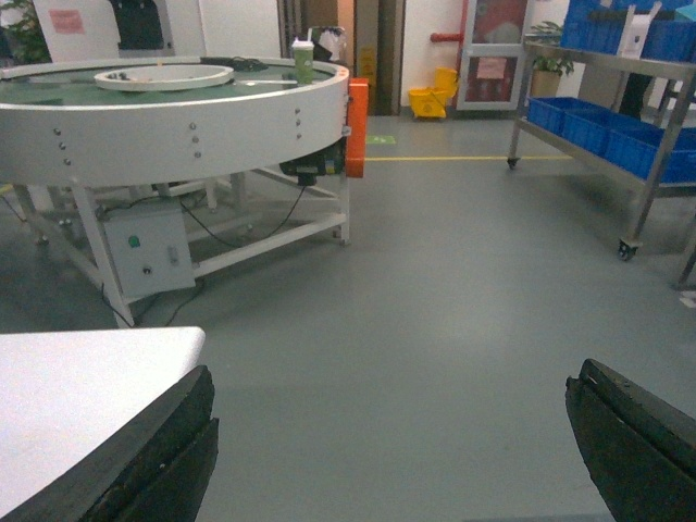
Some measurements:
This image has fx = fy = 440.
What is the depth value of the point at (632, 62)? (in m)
From where the picture was taken, the point at (632, 62) is about 2.166 m away.
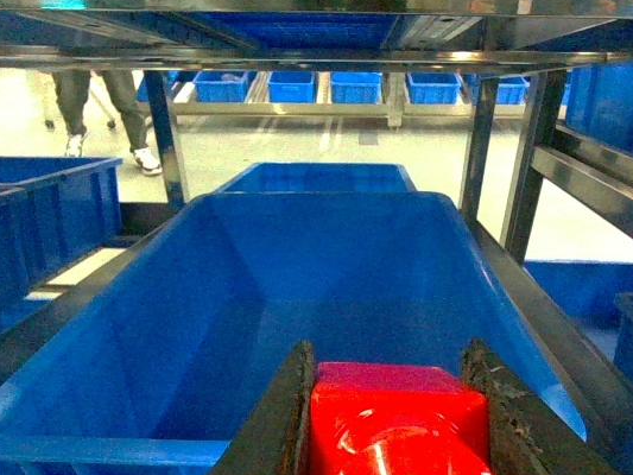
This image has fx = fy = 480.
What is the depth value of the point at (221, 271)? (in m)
From where the picture was taken, the point at (221, 271) is about 0.655 m away.
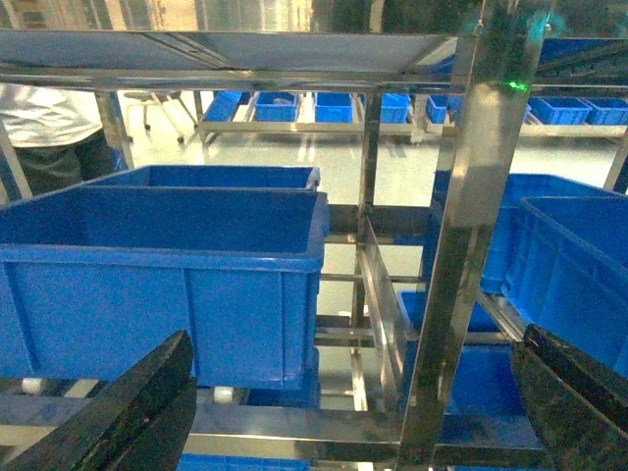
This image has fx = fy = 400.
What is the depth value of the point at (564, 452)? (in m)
From where the picture was taken, the point at (564, 452) is about 0.084 m away.
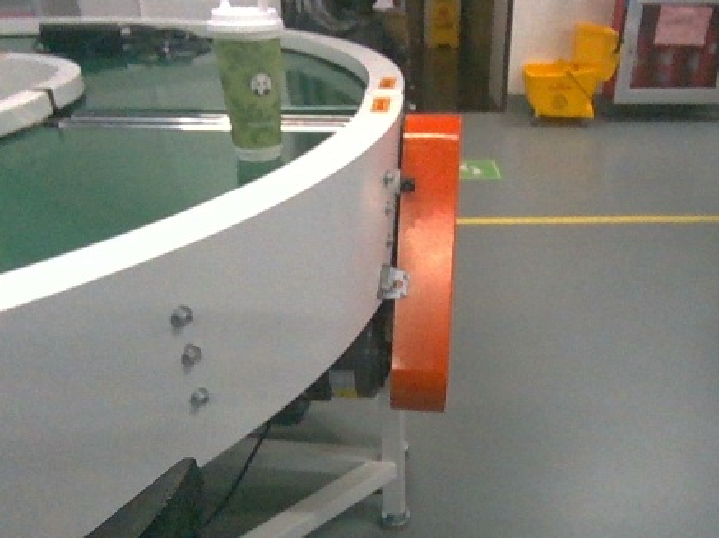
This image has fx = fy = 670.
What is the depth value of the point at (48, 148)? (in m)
From where the picture was taken, the point at (48, 148) is about 0.994 m away.
